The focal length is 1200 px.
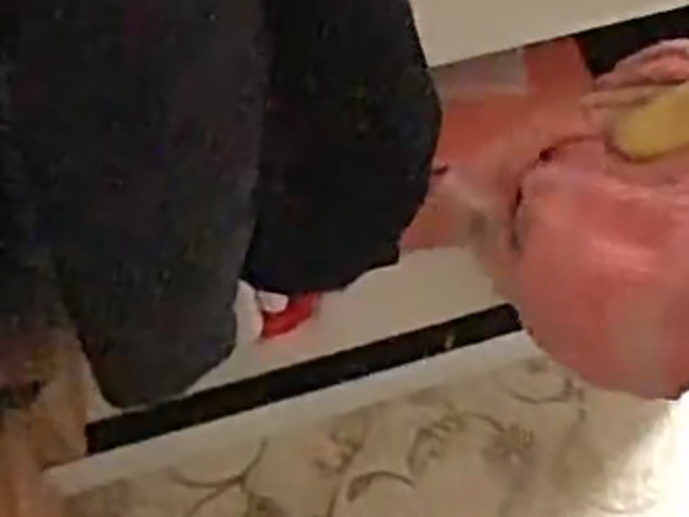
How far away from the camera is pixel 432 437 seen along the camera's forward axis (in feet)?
4.388

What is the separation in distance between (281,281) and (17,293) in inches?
8.45

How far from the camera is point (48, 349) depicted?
1.040 meters

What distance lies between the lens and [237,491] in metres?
1.299

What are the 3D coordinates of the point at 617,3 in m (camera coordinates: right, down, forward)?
(0.246, -0.230, 1.069)

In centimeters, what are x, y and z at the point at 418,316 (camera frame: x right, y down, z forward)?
(8.1, 6.3, 132.1)

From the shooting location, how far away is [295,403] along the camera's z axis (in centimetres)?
132.6

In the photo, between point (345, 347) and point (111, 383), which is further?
point (345, 347)

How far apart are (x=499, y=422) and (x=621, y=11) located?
0.494 m

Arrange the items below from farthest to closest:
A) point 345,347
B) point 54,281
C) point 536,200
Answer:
point 345,347 > point 54,281 > point 536,200

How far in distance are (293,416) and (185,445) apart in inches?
4.71

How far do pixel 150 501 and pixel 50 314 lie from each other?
364 millimetres

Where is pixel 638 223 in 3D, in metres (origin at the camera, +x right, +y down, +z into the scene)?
(0.116, -0.014, 0.473)

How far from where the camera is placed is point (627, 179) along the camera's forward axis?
19.48 inches

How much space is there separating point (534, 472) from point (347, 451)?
0.207 meters

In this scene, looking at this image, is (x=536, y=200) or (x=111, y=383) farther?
(x=111, y=383)

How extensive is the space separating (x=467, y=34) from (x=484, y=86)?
0.185 ft

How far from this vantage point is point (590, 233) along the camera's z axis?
1.592 ft

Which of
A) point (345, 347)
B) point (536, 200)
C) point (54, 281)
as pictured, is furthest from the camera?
point (345, 347)

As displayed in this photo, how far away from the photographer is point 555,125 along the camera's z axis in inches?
43.36

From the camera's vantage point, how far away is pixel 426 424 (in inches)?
52.72

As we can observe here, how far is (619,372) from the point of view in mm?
492
